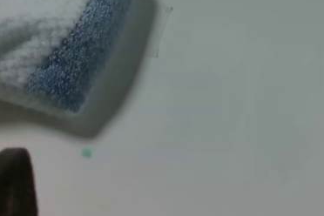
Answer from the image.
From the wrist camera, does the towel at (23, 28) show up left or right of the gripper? left
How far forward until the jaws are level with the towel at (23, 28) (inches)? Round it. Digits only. 10
